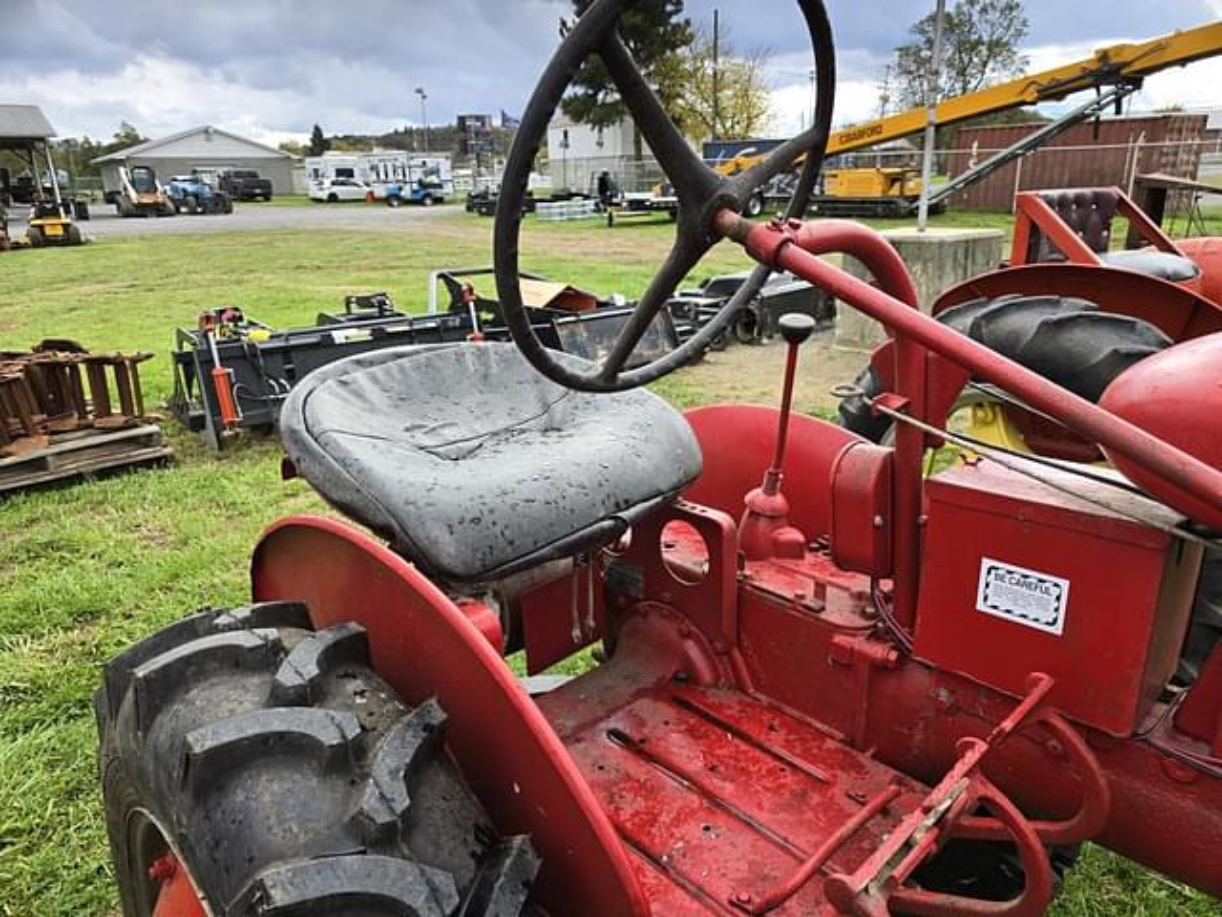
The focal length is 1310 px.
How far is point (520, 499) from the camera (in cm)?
144.9
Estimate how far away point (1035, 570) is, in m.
1.293
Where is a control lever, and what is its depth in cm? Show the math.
Location: (768, 495)
Opposite edges: (764, 558), (797, 314)
Apparent span = √((797 − 764)² + (558 − 314)²) = 246 px
Physical span ≈ 31.4 cm
Distance = focal length × physical span ÷ apparent span = 1310 × 31.4 ÷ 246 = 167.2 cm
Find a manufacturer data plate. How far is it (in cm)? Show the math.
Location: (1022, 595)
Opposite edges: (980, 579), (1064, 612)
Apparent span = √((1064 − 980)² + (612 − 579)²) = 90 px
Physical span ≈ 9.0 cm
Distance = focal length × physical span ÷ apparent span = 1310 × 9.0 ÷ 90 = 131.0 cm
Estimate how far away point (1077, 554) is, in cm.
126.4
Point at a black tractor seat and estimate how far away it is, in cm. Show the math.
Location: (484, 455)
Opposite edges: (281, 432), (694, 478)
Apparent span = √((694 − 281)² + (478 − 432)²) = 416 px
Physical span ≈ 48.5 cm
Distance = focal length × physical span ÷ apparent span = 1310 × 48.5 ÷ 416 = 152.7 cm
